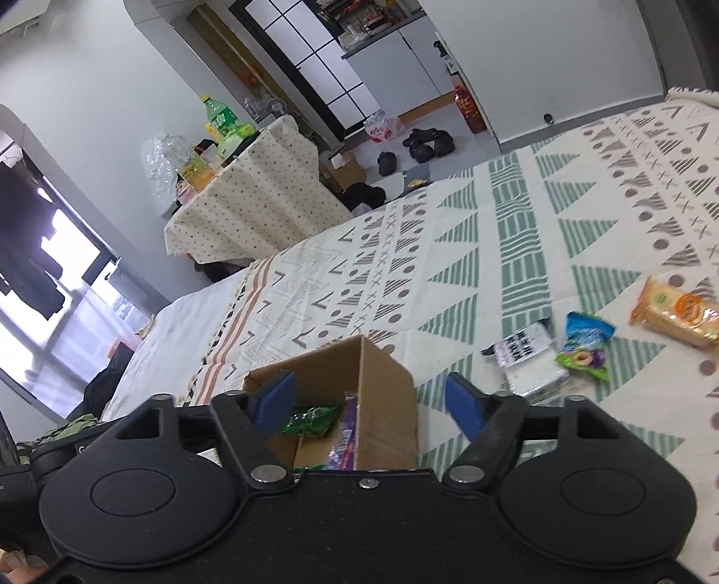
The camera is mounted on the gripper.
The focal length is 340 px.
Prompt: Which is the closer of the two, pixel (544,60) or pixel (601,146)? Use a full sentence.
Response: In the comparison between pixel (544,60) and pixel (601,146), the closer to the camera is pixel (601,146).

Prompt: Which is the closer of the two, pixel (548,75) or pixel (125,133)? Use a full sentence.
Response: In the comparison between pixel (548,75) and pixel (125,133), the closer to the camera is pixel (548,75).

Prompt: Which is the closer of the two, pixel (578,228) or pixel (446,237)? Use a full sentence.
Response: In the comparison between pixel (578,228) and pixel (446,237), the closer to the camera is pixel (578,228).

